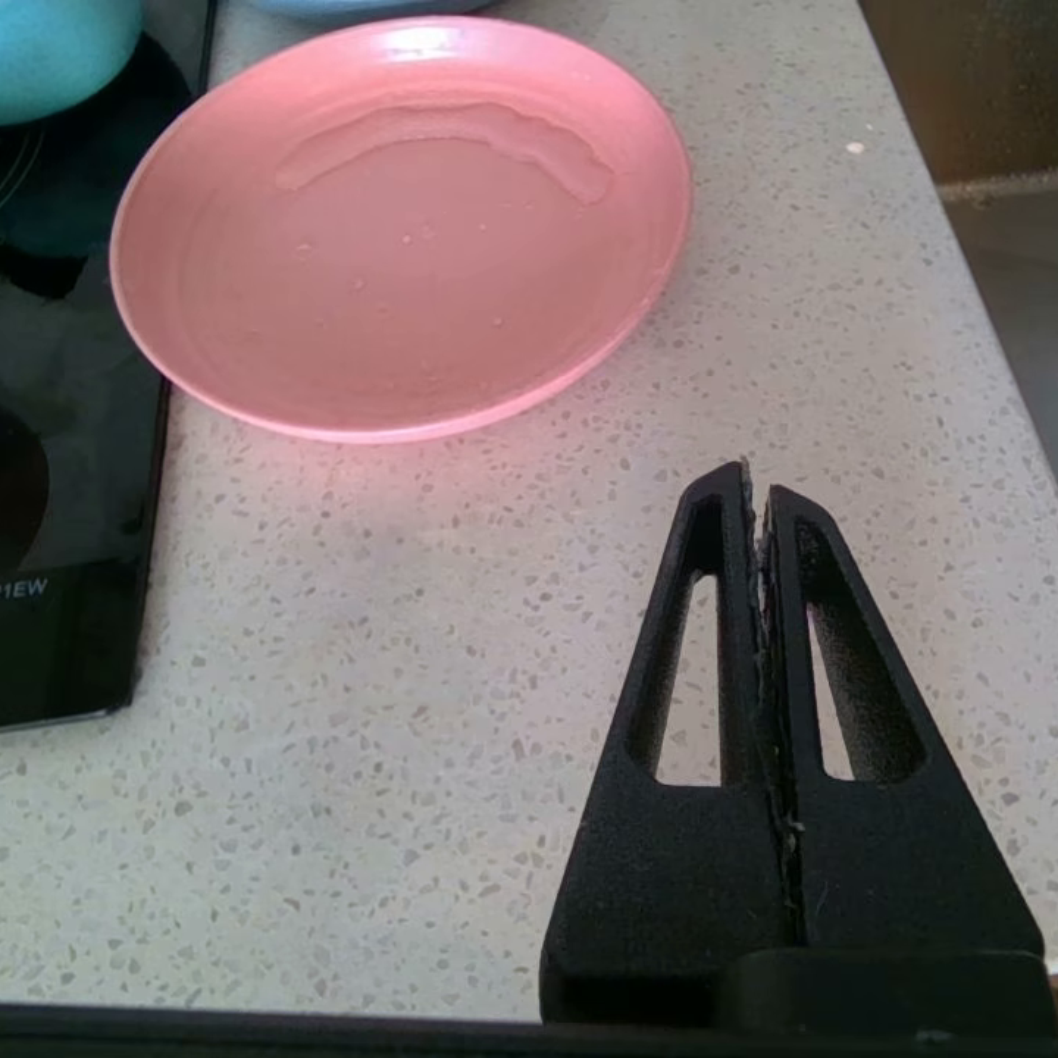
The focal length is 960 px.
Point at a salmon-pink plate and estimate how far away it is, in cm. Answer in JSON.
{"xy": [403, 219], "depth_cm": 36.8}
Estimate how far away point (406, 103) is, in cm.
39.3
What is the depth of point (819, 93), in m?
0.39
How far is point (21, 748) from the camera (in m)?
0.27
